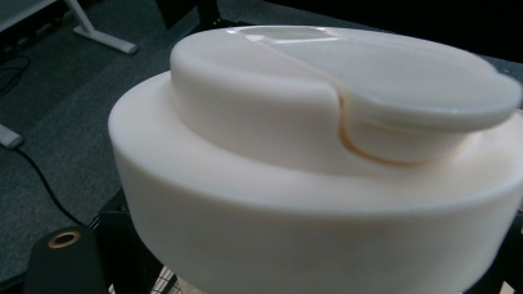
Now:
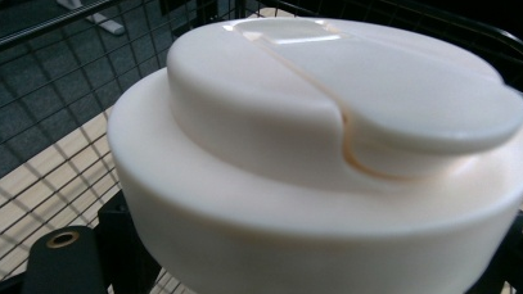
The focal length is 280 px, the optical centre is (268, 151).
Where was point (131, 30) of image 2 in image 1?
[143, 47]
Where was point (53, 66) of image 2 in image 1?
[82, 93]
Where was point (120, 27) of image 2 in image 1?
[133, 46]
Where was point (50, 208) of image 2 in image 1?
hidden
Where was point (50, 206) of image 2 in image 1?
hidden
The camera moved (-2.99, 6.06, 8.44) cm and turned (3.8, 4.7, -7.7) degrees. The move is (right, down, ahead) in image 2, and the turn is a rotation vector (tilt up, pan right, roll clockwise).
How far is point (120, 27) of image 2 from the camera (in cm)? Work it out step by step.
Same point in image 1: (133, 46)
Lens distortion: small
Corrected for the turn = (133, 46) rotated by (-3.8, -4.7, 7.7) degrees = (122, 44)
Disparity in y = 44 - 27 = 17 px
Pixels from centre = 44 - 151 = -107 px
Depth = (focal length * move down - pixels from centre * move ahead) / disparity = (280 * 6.06 - (-107) * 8.44) / 17 = (1696.8 - (-903.08)) / 17 = 2599.88 / 17 = 152.9 cm
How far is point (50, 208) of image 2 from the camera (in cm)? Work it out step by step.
Same point in image 1: hidden, so can't triangulate
Depth ~ 22.4 cm
